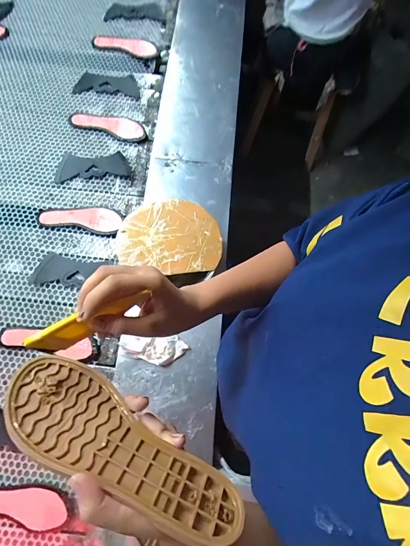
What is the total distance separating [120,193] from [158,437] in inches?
27.15

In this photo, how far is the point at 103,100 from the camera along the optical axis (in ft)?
2.98

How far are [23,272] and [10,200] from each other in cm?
21.9

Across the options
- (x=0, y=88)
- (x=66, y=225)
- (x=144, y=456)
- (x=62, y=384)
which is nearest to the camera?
(x=144, y=456)

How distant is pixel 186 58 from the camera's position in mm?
955

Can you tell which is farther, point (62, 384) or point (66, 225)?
point (66, 225)

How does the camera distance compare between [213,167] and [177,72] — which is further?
[177,72]

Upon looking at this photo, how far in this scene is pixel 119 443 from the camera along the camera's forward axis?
25.9cm

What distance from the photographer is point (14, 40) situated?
0.99 m

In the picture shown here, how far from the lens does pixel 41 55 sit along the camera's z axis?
989mm

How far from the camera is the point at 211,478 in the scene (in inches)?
10.14

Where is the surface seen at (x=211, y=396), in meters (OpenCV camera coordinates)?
(0.015, 0.279, 0.644)

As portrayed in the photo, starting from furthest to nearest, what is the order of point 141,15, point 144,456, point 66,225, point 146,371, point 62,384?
1. point 141,15
2. point 66,225
3. point 146,371
4. point 62,384
5. point 144,456

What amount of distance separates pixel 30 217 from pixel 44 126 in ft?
1.05

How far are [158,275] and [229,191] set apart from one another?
0.58 metres

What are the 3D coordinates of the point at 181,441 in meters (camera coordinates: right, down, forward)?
(-0.022, 0.156, 0.265)

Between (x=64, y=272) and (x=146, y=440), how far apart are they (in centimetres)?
58.4

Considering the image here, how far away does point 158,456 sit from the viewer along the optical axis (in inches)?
10.18

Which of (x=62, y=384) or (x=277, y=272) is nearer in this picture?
(x=62, y=384)

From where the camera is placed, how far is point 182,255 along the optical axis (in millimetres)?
663

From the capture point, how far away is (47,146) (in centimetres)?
84.7

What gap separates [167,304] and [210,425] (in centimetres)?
46.1

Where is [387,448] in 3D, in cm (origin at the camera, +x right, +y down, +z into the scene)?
(11.6, 11.1, 18.1)
